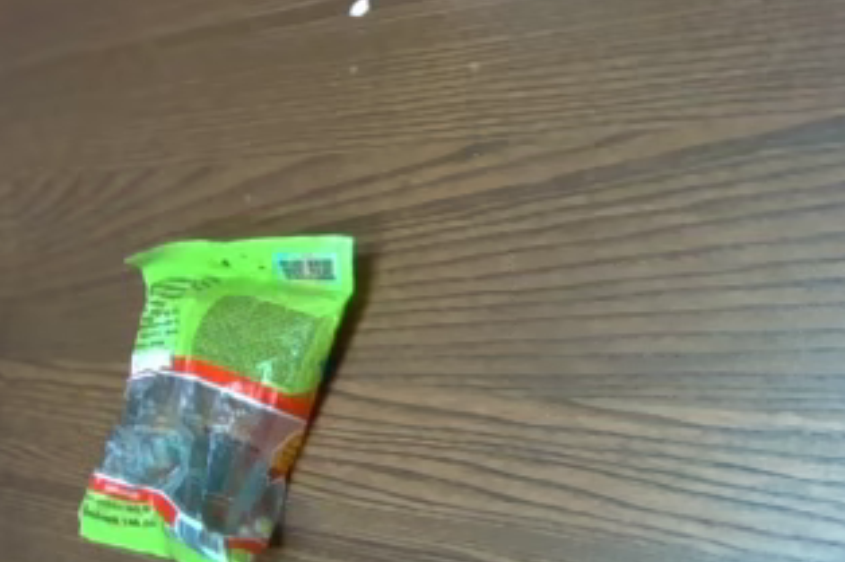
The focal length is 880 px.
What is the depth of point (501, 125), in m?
0.416
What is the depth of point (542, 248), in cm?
39.3
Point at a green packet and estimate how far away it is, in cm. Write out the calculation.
Position in the image: (243, 297)
Edge pixels: (151, 554), (252, 239)
Apparent size = sqrt((252 - 151)^2 + (554 - 239)^2) = 331 px
True size: about 16.7 cm
Depth = focal length * true size / apparent size = 880 * 16.7 / 331 = 44.4 cm
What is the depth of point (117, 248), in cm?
52.7
